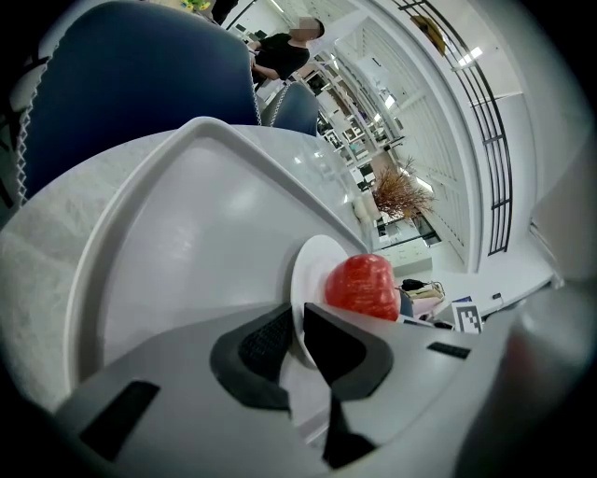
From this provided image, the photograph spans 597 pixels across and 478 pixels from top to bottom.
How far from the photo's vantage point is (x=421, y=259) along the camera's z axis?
2885 millimetres

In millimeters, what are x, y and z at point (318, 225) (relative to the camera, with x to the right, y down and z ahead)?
(32, -18, 209)

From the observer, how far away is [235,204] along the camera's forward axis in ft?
0.36

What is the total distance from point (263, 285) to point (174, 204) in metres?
0.09

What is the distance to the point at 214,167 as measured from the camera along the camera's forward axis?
10.2 cm

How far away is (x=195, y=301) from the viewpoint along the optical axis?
70 millimetres

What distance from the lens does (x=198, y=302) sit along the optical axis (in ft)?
0.23

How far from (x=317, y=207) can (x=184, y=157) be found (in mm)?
170

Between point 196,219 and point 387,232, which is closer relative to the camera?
point 196,219

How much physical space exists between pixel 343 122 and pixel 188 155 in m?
2.54

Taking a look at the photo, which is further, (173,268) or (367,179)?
(367,179)

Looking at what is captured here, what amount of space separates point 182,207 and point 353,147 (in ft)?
8.99

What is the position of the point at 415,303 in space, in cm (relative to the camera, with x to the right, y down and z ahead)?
(236.1, 132.9, 218.6)

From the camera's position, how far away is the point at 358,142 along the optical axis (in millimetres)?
2085

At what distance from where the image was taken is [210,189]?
3.79 inches

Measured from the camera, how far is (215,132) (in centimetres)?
10.0

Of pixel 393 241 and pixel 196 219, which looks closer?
pixel 196 219

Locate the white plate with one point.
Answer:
[312,272]
